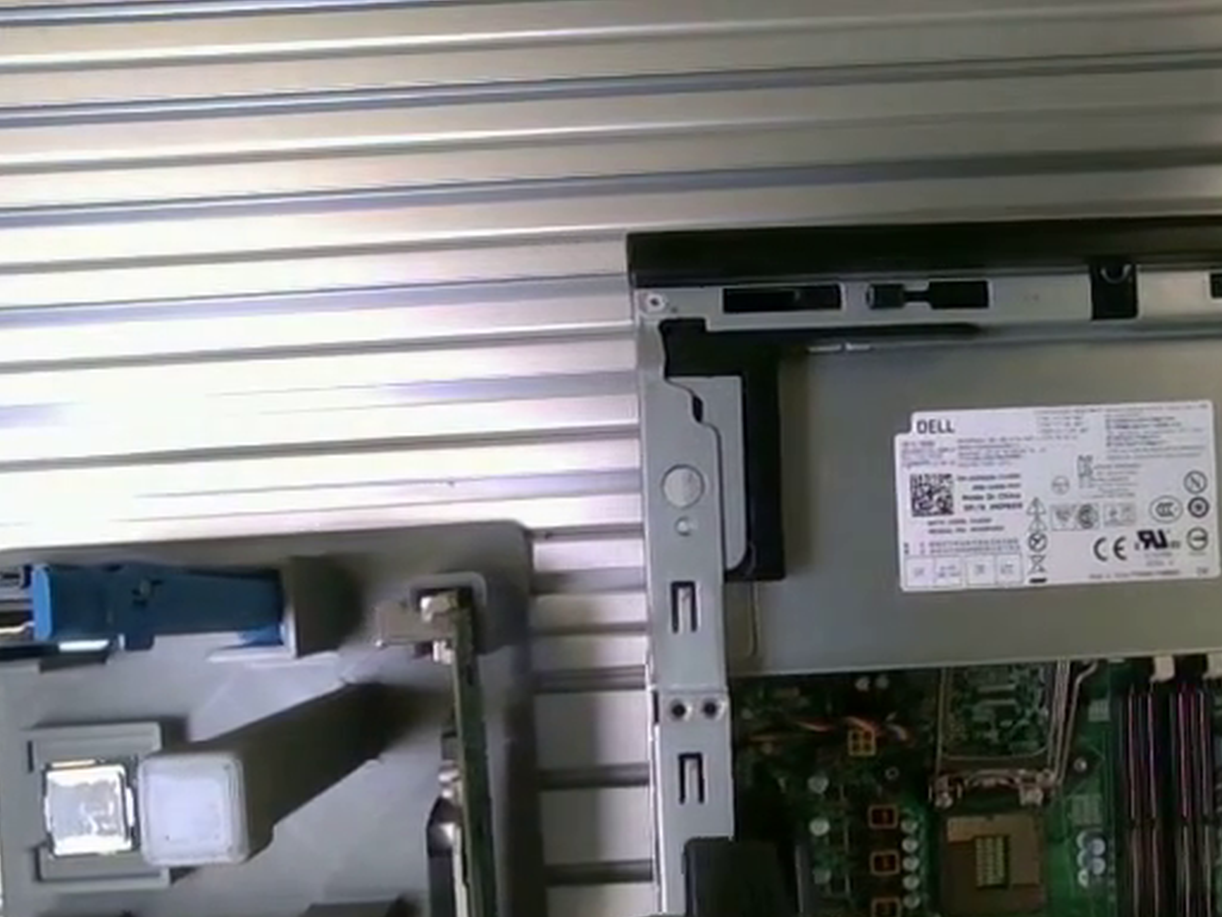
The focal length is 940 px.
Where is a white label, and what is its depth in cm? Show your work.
Position in the image: (1020, 496)
Edges: (899, 503), (1216, 489)
Size in pixels = sqrt((1216 - 899)**2 + (503 - 489)**2) = 317 px
True size ~ 7.7 cm
Distance = focal length * true size / size in pixels = 940 * 7.7 / 317 = 22.8 cm
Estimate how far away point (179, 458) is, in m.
0.376
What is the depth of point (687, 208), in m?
0.374
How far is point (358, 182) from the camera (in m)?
0.374
